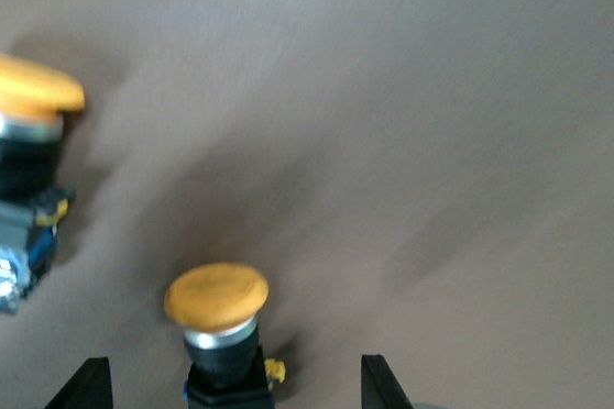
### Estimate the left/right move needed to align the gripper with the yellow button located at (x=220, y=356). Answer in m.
0.005m left.

